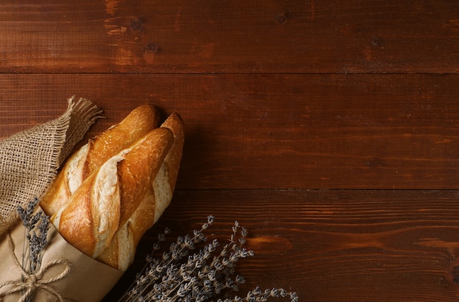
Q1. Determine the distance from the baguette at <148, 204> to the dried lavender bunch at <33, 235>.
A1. Approximately 15.8 centimeters

